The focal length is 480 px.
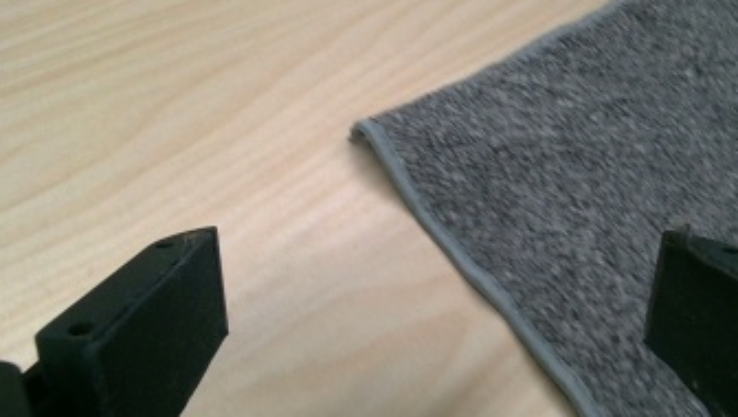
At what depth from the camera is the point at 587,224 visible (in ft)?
0.549

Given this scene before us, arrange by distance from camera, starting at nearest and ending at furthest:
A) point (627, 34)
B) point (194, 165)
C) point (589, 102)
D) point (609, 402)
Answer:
1. point (609, 402)
2. point (194, 165)
3. point (589, 102)
4. point (627, 34)

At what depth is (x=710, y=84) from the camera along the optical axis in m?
0.208

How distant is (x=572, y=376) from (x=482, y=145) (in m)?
0.088

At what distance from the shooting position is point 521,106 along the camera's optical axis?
0.195m

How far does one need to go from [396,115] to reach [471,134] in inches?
1.18

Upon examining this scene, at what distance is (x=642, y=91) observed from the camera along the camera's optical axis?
0.204m

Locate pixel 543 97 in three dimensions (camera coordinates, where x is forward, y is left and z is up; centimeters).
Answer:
(19.7, -7.3, 4.6)

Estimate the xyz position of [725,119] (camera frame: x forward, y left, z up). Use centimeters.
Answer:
(19.7, -15.3, 3.8)

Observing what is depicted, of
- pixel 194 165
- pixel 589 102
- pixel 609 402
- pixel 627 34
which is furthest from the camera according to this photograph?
pixel 627 34

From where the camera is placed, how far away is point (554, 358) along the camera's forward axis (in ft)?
0.466

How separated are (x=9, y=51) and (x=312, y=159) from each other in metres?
0.131

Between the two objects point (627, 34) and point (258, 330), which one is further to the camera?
point (627, 34)

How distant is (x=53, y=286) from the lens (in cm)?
14.8

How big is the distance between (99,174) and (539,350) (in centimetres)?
15.8

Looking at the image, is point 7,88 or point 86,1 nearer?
point 7,88

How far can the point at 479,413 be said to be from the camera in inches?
5.27

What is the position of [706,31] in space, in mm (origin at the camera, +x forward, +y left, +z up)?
(224, -163, 86)

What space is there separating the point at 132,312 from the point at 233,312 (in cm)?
8.2

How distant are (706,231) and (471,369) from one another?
0.342ft

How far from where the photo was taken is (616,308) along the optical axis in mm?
151

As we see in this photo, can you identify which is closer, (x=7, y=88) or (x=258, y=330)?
(x=258, y=330)

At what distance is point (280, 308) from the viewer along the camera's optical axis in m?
0.148
